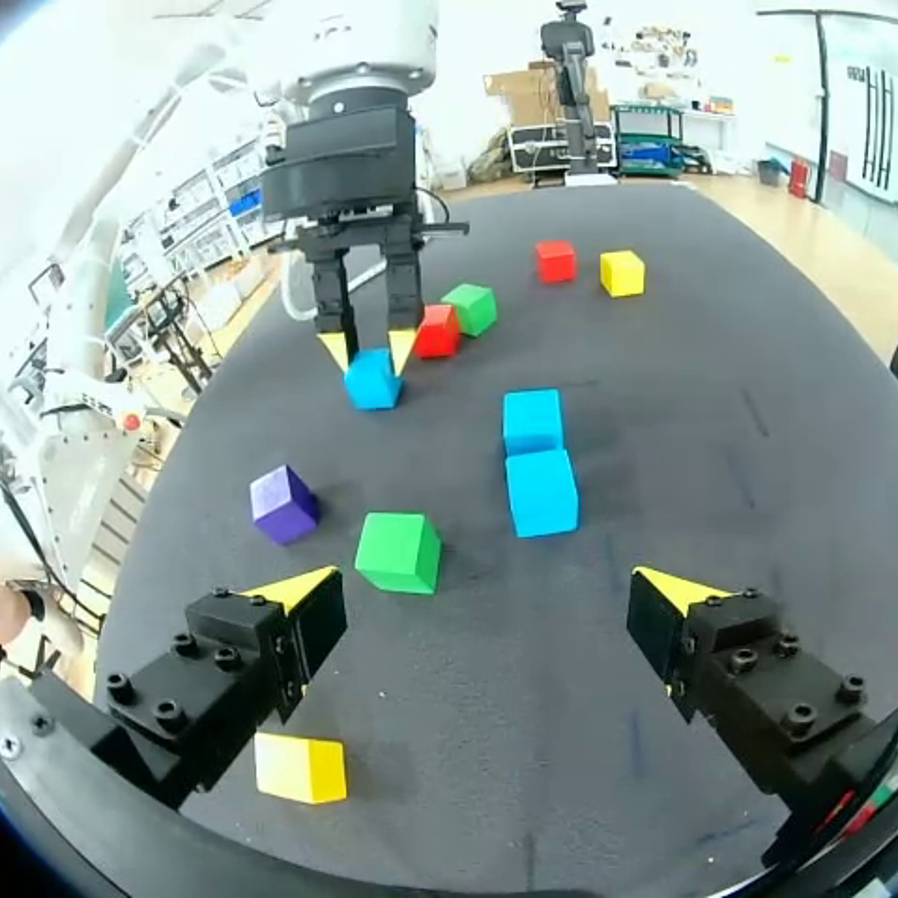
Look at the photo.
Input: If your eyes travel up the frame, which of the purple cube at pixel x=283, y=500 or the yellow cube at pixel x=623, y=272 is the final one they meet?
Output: the yellow cube
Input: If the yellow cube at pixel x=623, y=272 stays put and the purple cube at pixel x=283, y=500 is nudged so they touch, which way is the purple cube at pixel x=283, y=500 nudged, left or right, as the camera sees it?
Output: right
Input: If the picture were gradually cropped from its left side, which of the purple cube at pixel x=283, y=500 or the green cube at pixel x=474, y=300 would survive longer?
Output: the green cube
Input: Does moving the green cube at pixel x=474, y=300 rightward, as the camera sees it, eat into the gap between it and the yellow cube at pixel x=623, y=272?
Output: yes
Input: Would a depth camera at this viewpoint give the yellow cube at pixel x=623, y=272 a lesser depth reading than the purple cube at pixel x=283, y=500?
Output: no
